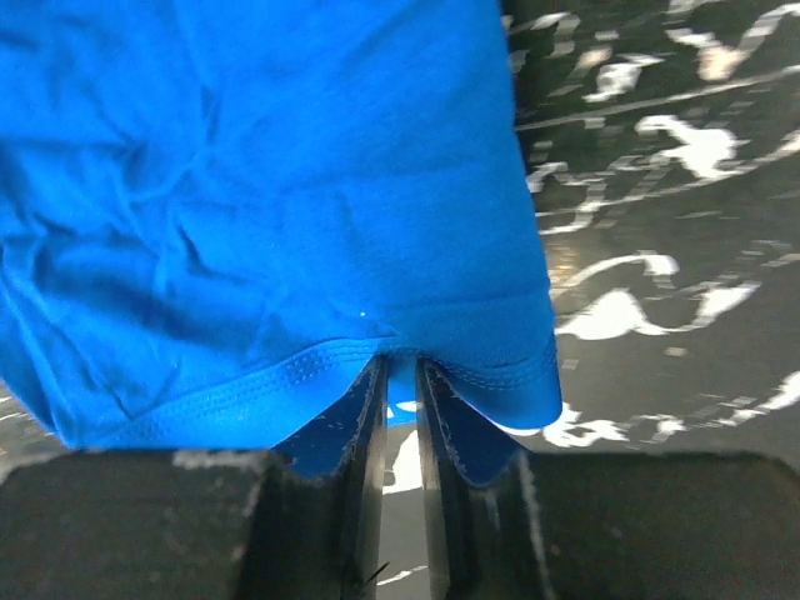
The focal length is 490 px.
Tell me the along-axis distance from the gripper's tips to the blue fabric at <259, 196>. I need it in cm. Leave out the unit.
2
Which way should I jog the tool to line it up with the blue fabric at <259, 196>, left or right?
left
